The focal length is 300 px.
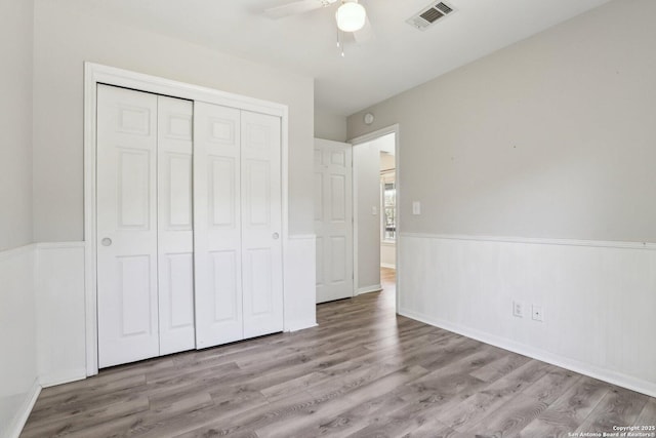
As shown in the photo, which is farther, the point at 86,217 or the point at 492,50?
the point at 492,50

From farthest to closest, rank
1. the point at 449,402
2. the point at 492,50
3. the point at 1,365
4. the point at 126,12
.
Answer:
the point at 492,50 → the point at 126,12 → the point at 449,402 → the point at 1,365

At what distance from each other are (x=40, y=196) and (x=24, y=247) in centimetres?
41

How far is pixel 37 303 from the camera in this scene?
1.94 m

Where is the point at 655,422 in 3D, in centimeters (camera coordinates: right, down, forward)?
(173, 107, 160)

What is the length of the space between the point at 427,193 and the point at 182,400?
108 inches

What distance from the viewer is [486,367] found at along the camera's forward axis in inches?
87.4

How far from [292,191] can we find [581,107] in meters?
2.38

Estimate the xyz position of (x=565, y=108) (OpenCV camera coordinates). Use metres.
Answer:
(1.76, -0.82, 2.24)

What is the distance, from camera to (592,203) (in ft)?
6.93

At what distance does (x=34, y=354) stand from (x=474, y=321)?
332 centimetres

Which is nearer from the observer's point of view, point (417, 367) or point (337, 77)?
point (417, 367)

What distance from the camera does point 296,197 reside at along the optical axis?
3.04 m

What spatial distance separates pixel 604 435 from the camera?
1508 mm

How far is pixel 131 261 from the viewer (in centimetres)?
227

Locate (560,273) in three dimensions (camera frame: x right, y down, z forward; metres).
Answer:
(1.74, 0.41, 2.27)

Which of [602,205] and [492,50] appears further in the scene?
[492,50]

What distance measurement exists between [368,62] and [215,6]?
4.47 feet

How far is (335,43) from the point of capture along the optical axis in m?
2.54

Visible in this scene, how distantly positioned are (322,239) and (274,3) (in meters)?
2.63

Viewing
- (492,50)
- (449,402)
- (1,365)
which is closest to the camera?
(1,365)

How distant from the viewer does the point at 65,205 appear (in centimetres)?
204

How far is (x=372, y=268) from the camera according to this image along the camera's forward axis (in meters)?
4.57
